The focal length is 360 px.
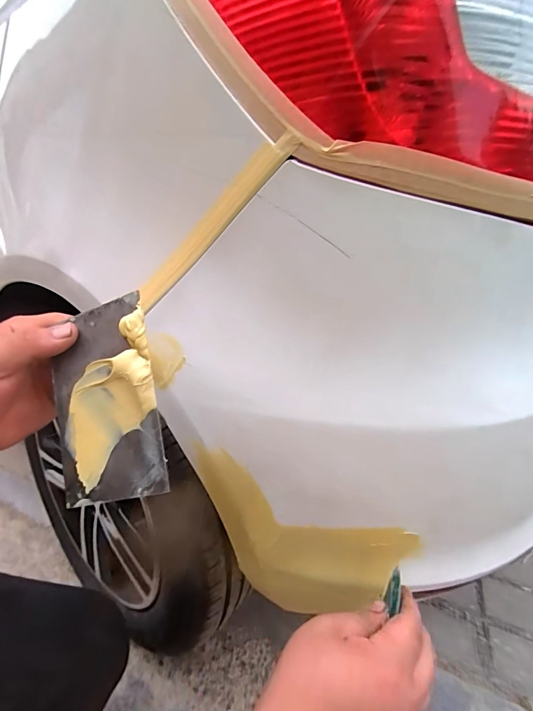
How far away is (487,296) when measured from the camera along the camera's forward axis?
0.295 m

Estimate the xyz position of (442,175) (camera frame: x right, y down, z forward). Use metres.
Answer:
(0.123, -0.127, 0.250)

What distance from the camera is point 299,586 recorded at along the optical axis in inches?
15.97

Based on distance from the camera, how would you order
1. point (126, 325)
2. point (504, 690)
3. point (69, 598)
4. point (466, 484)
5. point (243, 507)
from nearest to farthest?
point (126, 325) < point (466, 484) < point (243, 507) < point (69, 598) < point (504, 690)

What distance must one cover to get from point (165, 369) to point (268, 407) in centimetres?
11.2

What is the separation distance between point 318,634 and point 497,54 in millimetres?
514

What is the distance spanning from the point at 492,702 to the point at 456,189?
785 mm

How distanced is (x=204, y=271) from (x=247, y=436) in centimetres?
15.9

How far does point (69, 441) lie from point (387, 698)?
27.4 centimetres

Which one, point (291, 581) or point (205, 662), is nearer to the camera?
point (291, 581)

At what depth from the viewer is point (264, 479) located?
0.359 meters

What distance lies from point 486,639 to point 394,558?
0.536 metres

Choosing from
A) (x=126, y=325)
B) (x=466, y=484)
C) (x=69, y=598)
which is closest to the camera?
(x=126, y=325)

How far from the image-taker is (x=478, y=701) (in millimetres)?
624

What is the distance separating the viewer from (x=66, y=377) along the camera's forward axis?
0.258m

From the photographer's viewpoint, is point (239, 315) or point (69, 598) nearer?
point (239, 315)

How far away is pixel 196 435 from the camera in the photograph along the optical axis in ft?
1.188

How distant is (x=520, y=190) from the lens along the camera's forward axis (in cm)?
27.1

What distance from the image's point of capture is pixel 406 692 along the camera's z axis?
0.266 m

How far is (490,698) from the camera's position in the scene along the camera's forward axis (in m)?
0.627

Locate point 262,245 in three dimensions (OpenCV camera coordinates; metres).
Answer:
(-0.004, -0.092, 0.294)

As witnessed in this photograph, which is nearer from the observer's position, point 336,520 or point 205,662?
point 336,520

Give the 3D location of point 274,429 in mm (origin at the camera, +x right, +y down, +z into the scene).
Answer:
(6, 66, 335)
